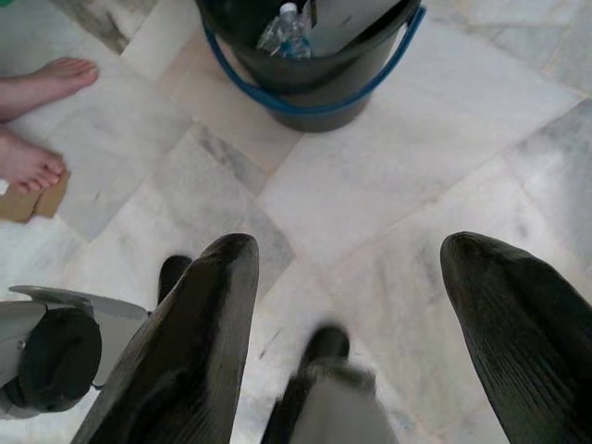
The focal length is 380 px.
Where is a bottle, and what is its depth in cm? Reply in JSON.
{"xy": [294, 46], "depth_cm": 64.5}
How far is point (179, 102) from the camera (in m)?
0.736
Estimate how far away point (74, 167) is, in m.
0.740
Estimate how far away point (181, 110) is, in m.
0.733
